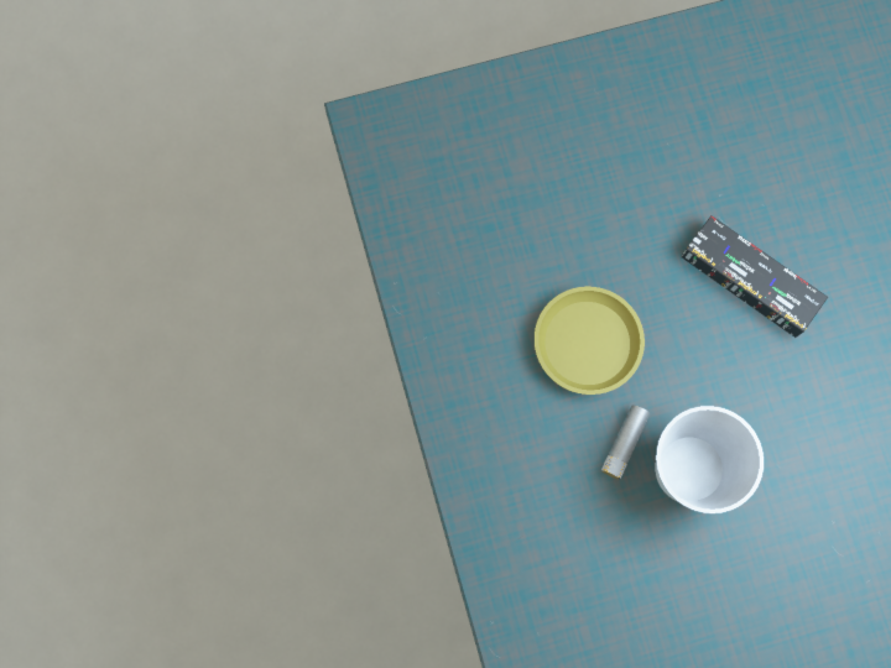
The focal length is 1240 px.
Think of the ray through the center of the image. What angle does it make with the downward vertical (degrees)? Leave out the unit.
12
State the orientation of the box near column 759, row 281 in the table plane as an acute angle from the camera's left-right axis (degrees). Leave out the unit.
37
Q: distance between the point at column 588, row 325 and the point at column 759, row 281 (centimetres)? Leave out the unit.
15.7
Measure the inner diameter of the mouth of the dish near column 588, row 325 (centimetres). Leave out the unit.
9.1
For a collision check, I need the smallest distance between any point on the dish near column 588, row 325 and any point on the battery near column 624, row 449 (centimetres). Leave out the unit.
2.0
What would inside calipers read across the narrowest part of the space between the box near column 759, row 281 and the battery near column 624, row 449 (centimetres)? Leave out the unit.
13.9
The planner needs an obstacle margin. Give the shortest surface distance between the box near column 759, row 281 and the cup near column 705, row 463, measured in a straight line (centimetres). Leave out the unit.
11.9
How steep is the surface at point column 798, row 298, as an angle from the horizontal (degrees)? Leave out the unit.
0
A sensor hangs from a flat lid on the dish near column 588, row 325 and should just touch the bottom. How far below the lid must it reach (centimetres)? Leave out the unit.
1.3
